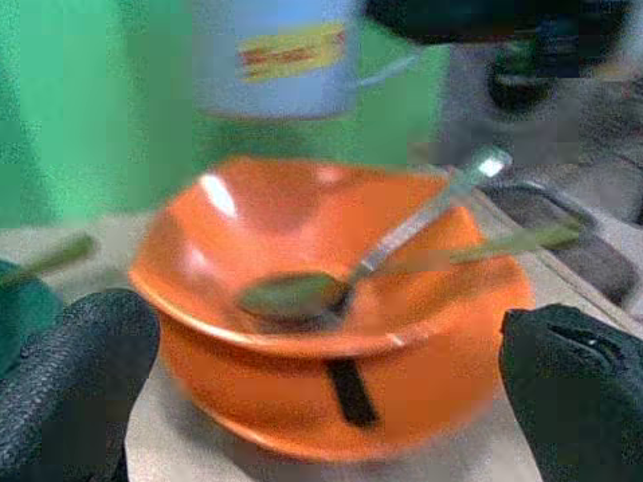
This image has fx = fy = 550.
The actual distance between point (138,102) and the metal spoon at (396,236) is close to twenty-one centimetres.
The metal spoon at (396,236) has a depth from the camera of thirty-two centimetres.
Looking through the camera, point (228,386) is about twenty-six centimetres away.
The range offset of point (138,102) beyond point (8,286) is nine centimetres.
The camera sees point (275,465) at a depth of twenty-four centimetres.
Of the two, point (465,218) and point (238,24), the one nearest the camera is point (238,24).
From the lens, point (426,279) is about thirty centimetres away.
